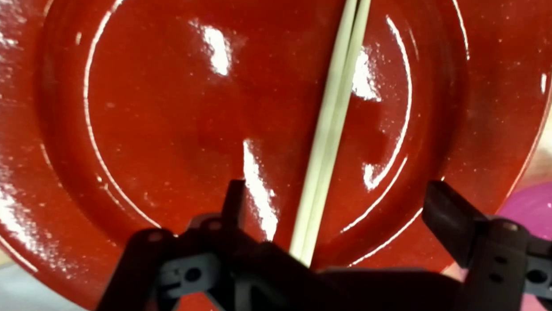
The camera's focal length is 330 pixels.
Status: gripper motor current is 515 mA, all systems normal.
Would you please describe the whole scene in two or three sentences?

A glossy red plate fills most of the view, with a pair of thin, pale sticks that look like chopsticks lying across it. Black gripper fingers reach in from the bottom edge, and bright reflections shine on the plate's surface. Part of a pink or purple object is visible at the right edge.

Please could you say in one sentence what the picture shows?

The picture shows a black gripper over a shiny red plate with two slender, pale sticks resting on it.

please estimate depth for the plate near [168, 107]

147 mm

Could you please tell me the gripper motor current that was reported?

The reported gripper motor current is 515 mA.

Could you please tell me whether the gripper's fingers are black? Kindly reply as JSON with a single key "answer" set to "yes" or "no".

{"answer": "yes"}

